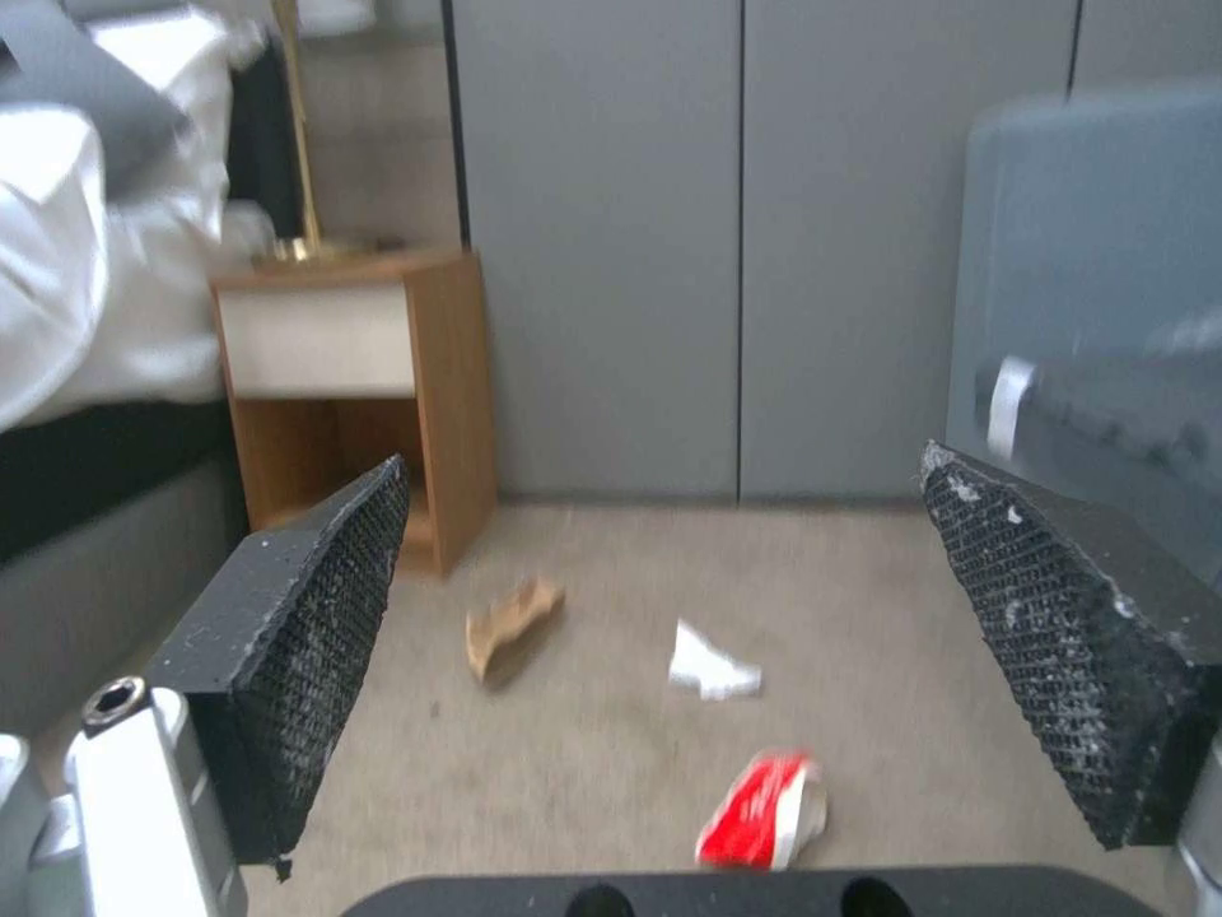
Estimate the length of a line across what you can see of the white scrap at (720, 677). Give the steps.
True size ~ 12.3 cm
Opposite edges: (674, 649), (749, 696)
Apparent size = sqrt((749 - 674)**2 + (696 - 649)**2) = 89 px
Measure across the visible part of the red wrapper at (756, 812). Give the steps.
True size ~ 9.2 cm
Opposite edges: (728, 791), (802, 846)
Apparent size = sqrt((802 - 728)**2 + (846 - 791)**2) = 92 px
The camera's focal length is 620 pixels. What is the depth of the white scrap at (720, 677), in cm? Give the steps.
Distance = focal length * true size / apparent size = 620 * 12.3 / 89 = 85.7 cm
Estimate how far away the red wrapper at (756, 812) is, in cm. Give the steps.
Distance = focal length * true size / apparent size = 620 * 9.2 / 92 = 62.0 cm
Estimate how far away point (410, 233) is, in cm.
128.8
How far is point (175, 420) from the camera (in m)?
1.092
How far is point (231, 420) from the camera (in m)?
1.223
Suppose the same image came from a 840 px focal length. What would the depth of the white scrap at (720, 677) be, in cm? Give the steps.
Distance = focal length * true size / apparent size = 840 * 12.3 / 89 = 116.1 cm
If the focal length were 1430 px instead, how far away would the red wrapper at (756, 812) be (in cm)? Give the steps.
Distance = focal length * true size / apparent size = 1430 * 9.2 / 92 = 143.0 cm
